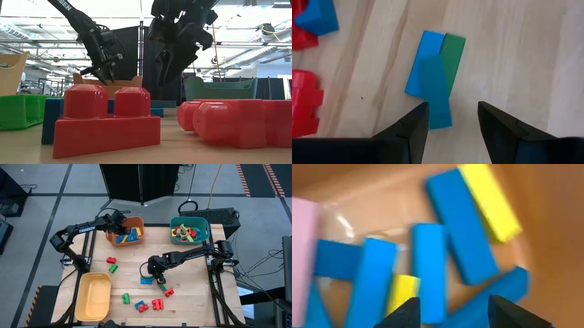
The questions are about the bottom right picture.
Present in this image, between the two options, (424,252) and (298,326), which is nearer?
(298,326)

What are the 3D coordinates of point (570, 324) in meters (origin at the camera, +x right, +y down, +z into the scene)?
(0.094, 0.056, 0.170)

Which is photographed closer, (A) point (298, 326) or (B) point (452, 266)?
(A) point (298, 326)

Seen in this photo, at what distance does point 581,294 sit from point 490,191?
106mm

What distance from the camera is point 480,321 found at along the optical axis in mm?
183

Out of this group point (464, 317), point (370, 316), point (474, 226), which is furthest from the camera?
point (474, 226)

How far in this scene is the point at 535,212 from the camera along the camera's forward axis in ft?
0.680

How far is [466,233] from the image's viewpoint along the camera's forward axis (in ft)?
0.641

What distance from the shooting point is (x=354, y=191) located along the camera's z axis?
178mm

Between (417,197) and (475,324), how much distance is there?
108 millimetres

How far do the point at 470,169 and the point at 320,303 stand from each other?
15.1 cm

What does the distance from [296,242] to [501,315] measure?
120 mm

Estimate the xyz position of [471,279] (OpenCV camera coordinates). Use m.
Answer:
(0.026, 0.027, 0.193)

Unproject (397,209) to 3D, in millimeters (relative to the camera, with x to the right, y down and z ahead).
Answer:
(-31, -28, 190)

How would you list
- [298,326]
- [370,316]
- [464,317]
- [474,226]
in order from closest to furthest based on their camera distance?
[298,326], [370,316], [464,317], [474,226]

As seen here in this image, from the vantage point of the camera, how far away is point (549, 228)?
20.1 cm

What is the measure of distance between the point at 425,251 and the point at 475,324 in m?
0.068

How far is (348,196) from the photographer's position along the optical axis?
176 mm

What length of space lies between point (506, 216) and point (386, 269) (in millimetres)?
111

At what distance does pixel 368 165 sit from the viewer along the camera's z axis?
6.86 inches

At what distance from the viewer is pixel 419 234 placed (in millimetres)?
179

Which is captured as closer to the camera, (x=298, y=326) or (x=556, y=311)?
(x=298, y=326)

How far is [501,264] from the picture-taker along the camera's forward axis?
0.220 meters
